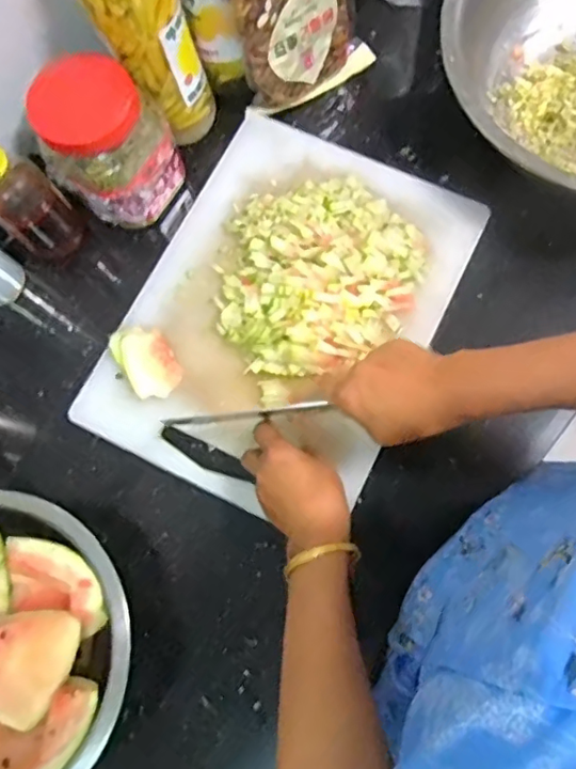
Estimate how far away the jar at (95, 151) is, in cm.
59.6
